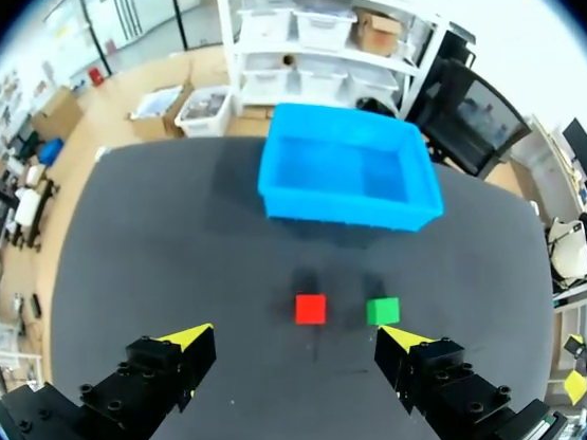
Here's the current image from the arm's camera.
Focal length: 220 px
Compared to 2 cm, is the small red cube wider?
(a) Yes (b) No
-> (a) Yes
